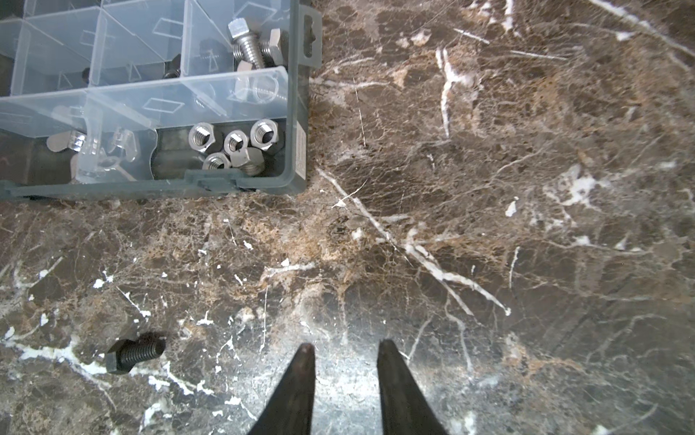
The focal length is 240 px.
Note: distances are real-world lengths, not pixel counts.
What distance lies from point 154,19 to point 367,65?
17.0 centimetres

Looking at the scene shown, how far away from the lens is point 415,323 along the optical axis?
177mm

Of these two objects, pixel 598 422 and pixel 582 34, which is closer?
pixel 598 422

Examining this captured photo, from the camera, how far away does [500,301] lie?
17.1cm

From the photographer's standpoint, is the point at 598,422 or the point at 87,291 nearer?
the point at 598,422

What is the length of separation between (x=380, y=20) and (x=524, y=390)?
11.20 inches

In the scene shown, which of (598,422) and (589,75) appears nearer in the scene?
(598,422)

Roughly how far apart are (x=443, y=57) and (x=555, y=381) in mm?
232

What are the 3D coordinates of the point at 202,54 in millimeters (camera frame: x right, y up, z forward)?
(-108, 112, 182)

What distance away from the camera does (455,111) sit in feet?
0.63

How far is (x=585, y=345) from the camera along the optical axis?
0.525 feet

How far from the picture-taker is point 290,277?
0.20 metres

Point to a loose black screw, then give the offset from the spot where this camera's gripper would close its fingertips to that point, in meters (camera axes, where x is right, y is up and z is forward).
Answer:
(133, 354), offset (-0.167, -0.051, 0.096)

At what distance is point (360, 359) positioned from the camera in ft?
0.59

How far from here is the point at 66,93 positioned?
17.4 cm

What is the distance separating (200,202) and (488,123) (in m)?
0.24

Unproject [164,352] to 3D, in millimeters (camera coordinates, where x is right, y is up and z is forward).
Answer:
(-152, -107, 203)

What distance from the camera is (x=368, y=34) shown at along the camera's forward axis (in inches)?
8.28
